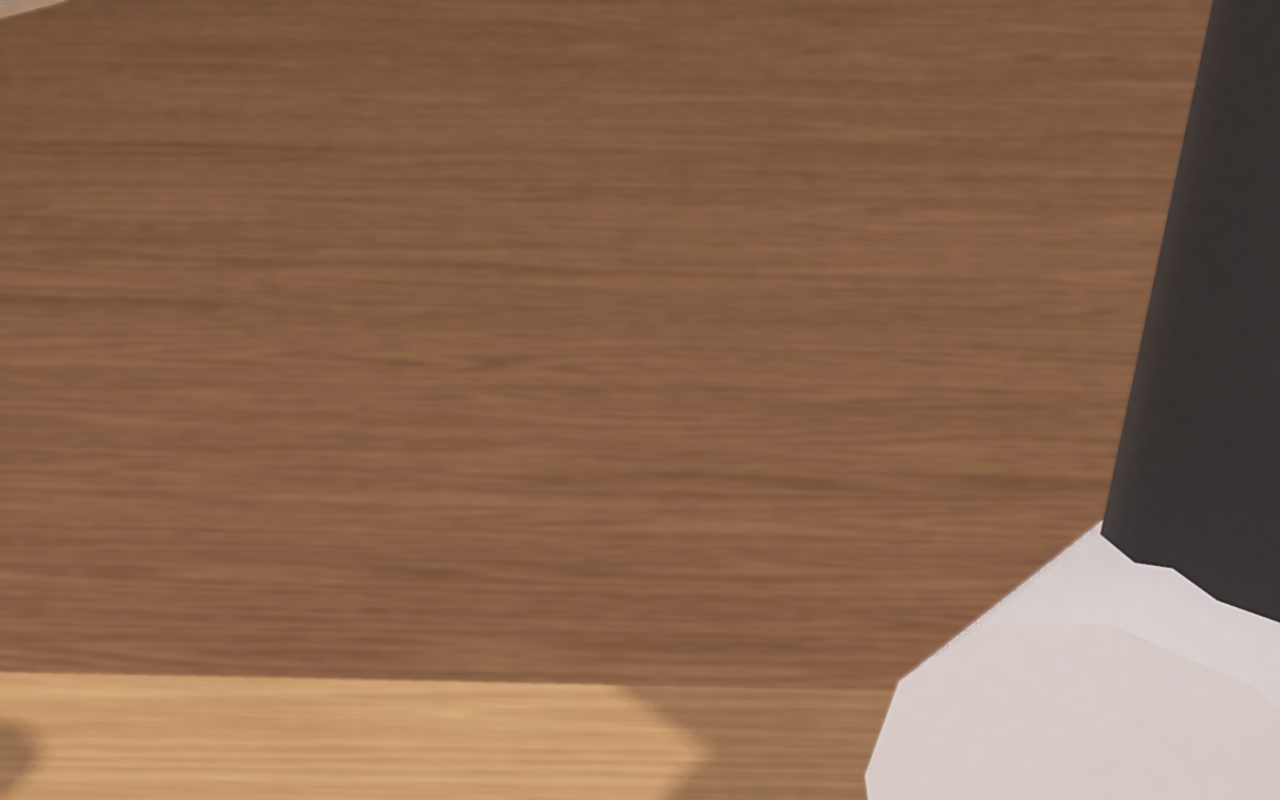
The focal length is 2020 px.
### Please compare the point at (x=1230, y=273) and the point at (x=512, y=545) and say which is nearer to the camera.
The point at (x=1230, y=273).

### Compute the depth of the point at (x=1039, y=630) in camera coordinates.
231 millimeters.

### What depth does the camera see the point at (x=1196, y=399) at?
224 millimeters.

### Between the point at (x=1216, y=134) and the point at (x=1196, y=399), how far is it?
30 millimeters.

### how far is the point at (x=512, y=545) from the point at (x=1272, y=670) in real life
1624 millimeters.

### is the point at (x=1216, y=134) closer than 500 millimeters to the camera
Yes.

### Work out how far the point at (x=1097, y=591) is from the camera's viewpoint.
234 millimeters.

